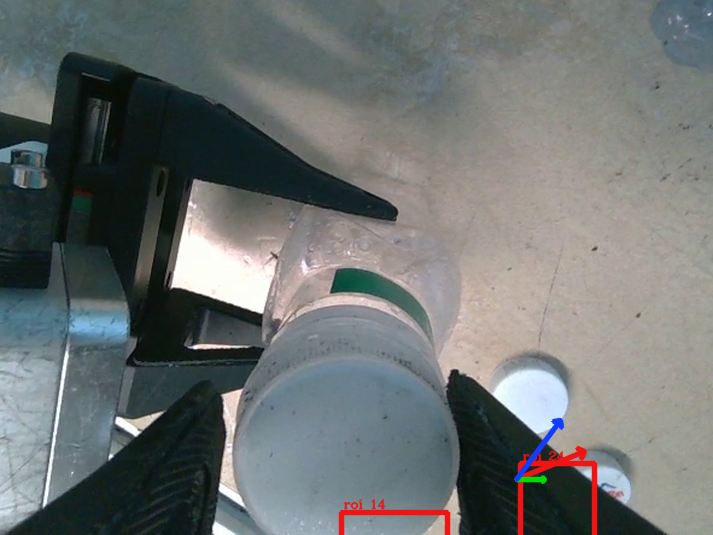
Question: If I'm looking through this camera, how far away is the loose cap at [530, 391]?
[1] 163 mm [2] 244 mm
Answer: [2]

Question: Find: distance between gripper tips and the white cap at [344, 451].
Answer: 14 mm

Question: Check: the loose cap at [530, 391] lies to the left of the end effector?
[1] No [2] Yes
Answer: [1]

